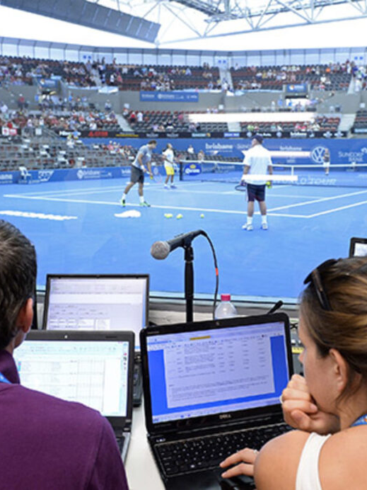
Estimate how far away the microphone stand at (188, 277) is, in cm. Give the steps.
Opposite edges: (189, 243), (189, 322)
Actual size ≈ 30.4 cm
Size in pixels = 322 − 243 = 79 px
Focal length ≈ 520 px
Depth = focal length × actual size ÷ size in pixels = 520 × 30.4 ÷ 79 = 200.1 cm
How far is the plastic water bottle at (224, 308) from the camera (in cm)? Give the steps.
Opposite edges: (225, 293), (225, 318)
Actual size ≈ 10.9 cm
Size in pixels = 318 − 293 = 25 px
Depth = focal length × actual size ÷ size in pixels = 520 × 10.9 ÷ 25 = 226.7 cm
